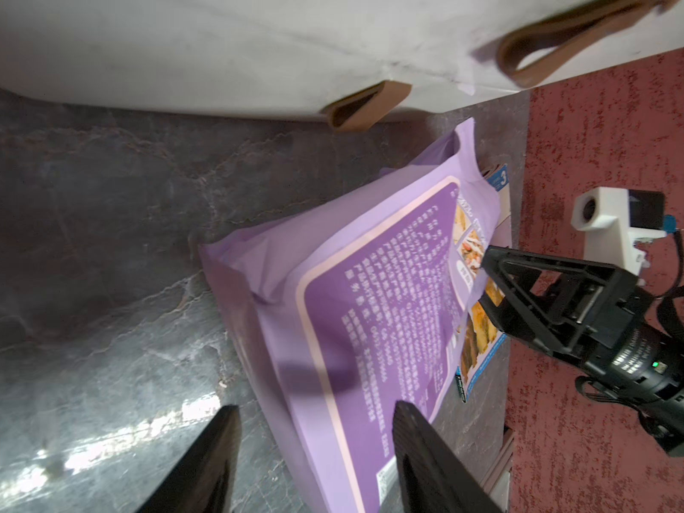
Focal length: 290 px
1. farther from camera: the point at column 135, row 326 than the point at column 535, row 139? (Y/N)
N.
2. Which is nearest the camera out of the point at column 517, row 419 and the point at column 474, row 387?
The point at column 474, row 387.
3. How far is the point at column 135, row 326 from the point at column 575, row 188?
61.4 centimeters.
4. Which is closer to where the photo was taken from, the point at column 575, row 188 or the point at column 254, row 217?
The point at column 254, row 217.
5. What's the 3D distance the point at column 254, row 217 to the point at column 474, row 387?
39.1 centimeters.
6. So how far away from us is the point at column 496, row 446 in this picture?
51.4 centimeters.
